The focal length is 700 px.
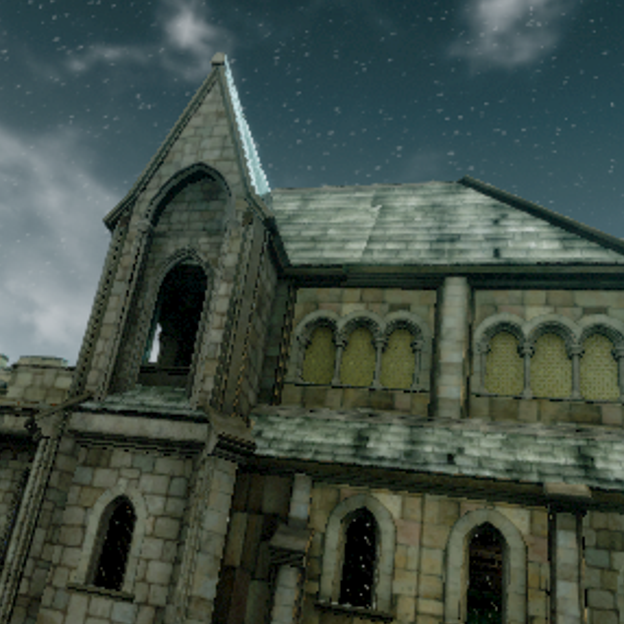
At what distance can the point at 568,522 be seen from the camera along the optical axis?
1331cm

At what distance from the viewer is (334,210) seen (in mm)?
22875

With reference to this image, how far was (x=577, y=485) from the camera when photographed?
44.7ft

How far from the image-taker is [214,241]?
17342 millimetres

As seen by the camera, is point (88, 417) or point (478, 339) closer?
point (88, 417)

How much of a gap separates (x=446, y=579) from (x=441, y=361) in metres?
5.12

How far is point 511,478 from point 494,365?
57.0 ft

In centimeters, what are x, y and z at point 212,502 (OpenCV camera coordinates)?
(-200, 379, 1344)

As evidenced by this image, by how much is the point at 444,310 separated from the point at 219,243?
18.4 feet

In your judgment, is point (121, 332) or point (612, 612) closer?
point (612, 612)

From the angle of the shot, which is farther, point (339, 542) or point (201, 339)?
point (201, 339)

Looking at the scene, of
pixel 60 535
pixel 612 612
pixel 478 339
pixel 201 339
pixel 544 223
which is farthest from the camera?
pixel 544 223

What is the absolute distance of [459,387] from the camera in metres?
16.3

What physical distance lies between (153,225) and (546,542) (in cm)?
1145

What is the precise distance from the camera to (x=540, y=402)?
16.2m

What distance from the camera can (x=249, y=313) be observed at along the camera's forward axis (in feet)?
52.1

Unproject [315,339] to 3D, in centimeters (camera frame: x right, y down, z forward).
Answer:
(-7, 140, 3415)

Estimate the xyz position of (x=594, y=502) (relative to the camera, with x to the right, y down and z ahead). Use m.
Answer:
(4.98, 3.52, 13.58)

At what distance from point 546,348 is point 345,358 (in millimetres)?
11477

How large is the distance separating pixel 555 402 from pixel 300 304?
20.7 feet

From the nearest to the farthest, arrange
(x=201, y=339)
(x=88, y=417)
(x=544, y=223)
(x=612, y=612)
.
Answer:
(x=612, y=612)
(x=88, y=417)
(x=201, y=339)
(x=544, y=223)

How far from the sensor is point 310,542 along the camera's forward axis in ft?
45.3

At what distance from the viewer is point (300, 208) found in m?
23.4
